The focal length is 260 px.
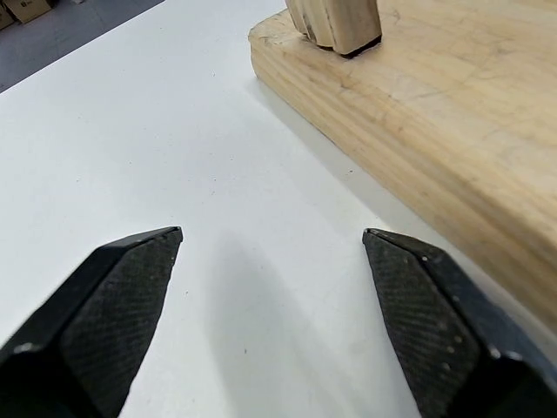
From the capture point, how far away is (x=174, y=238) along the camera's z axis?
0.319ft

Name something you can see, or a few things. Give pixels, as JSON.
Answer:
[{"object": "seat board", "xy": [434, 131]}]

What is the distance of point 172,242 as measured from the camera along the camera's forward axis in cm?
9.6
